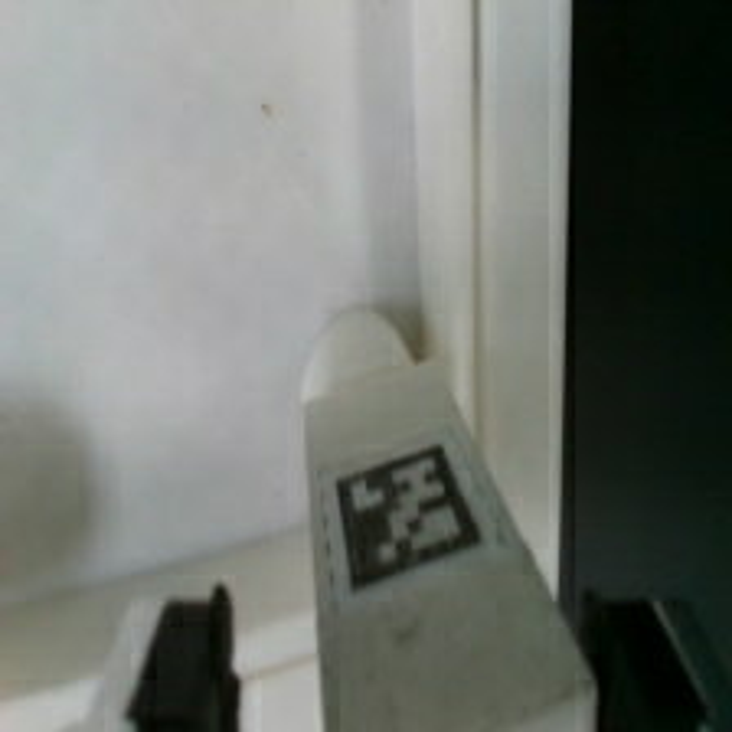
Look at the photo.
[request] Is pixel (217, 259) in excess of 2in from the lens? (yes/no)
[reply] yes
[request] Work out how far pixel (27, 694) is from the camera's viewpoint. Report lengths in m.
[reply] ~0.118m
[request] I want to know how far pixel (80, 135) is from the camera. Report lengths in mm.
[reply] ~120mm
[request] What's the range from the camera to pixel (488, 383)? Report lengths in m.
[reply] ~0.122m
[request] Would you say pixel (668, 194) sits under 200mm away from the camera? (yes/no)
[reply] yes
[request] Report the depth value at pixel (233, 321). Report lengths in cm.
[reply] ~13.4cm
